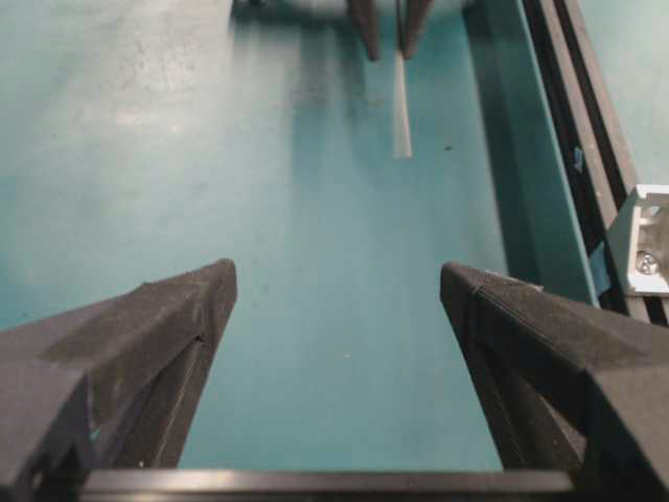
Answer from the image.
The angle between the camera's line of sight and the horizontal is 54°.
